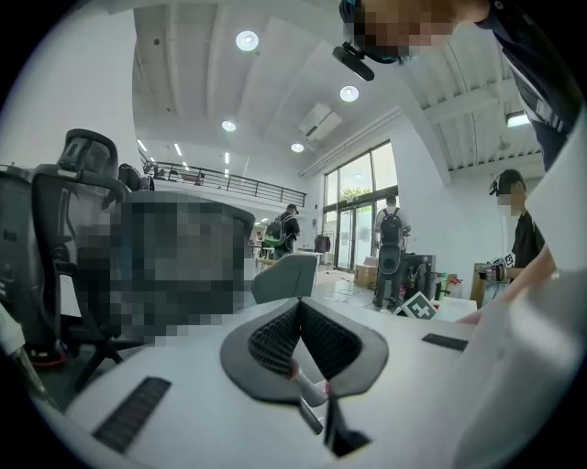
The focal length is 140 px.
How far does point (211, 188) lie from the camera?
14.336 feet

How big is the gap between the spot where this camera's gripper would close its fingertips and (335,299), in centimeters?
234.8

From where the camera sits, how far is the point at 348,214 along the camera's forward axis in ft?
15.710

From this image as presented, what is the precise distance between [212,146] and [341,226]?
5702 millimetres

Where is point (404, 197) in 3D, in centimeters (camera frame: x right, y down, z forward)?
(270.3, -87.0, 291.3)

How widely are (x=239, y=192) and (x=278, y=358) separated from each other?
17.968ft

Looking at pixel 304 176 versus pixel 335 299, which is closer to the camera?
pixel 335 299

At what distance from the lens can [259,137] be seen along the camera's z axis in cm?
488.6

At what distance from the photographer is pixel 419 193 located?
2569 mm

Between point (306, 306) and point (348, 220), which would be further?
point (348, 220)

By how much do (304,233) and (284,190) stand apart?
2.092 m

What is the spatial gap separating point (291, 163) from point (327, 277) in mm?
5085

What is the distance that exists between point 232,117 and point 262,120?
1104 millimetres

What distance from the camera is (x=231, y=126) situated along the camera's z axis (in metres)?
3.633

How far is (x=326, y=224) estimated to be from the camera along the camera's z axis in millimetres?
5671

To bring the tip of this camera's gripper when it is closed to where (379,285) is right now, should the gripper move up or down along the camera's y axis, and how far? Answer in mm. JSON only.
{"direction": "down", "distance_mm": 736}

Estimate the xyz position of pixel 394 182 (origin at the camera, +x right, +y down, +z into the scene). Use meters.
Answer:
(2.807, -1.406, 3.340)

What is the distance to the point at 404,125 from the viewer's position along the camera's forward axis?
272.5 cm

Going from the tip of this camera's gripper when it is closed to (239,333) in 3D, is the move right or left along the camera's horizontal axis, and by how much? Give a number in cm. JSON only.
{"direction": "left", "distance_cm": 3.7}

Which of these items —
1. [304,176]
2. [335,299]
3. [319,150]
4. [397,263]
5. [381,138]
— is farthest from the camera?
[304,176]

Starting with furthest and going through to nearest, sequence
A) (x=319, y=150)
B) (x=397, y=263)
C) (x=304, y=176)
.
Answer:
(x=304, y=176) → (x=319, y=150) → (x=397, y=263)

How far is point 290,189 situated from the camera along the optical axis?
19.802ft

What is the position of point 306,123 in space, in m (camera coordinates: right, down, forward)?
(0.353, -3.612, 3.891)

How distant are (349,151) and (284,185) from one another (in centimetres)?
300.1

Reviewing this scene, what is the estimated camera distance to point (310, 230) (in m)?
5.982

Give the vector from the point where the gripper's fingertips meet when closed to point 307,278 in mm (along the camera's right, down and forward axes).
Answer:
(62, 225, 699)

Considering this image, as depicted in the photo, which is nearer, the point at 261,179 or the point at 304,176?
the point at 261,179
